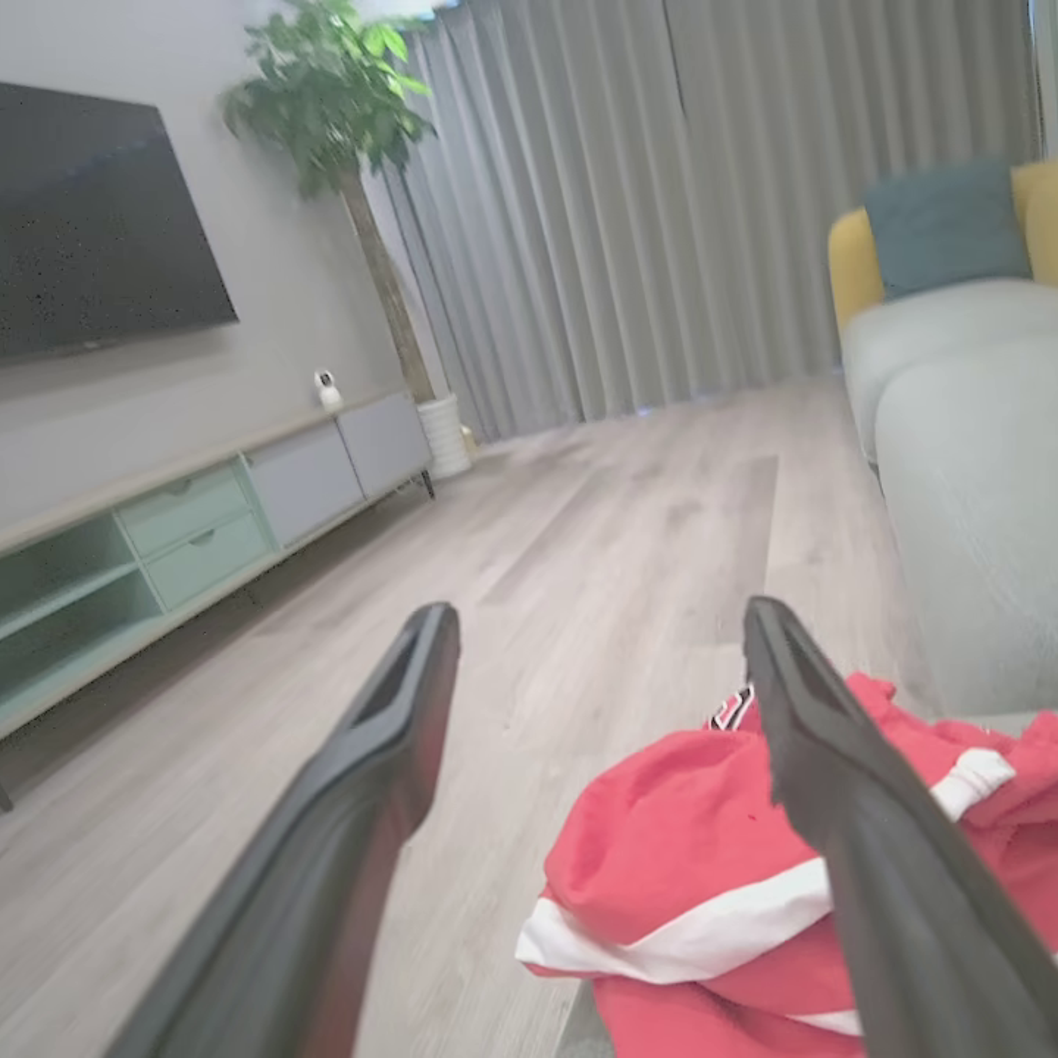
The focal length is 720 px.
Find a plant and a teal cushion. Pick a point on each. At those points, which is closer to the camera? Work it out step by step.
Plant: pixel (319, 105), depth ≈ 277.6 cm
Teal cushion: pixel (945, 225), depth ≈ 235.1 cm
Compare the depths: 235.1 < 277.6
Closer to the camera: teal cushion
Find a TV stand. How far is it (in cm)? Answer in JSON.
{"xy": [77, 585], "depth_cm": 169.2}
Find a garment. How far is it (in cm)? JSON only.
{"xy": [685, 905], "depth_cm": 29.6}
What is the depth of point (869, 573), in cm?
144.3
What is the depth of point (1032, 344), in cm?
125.1
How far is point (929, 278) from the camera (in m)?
2.38
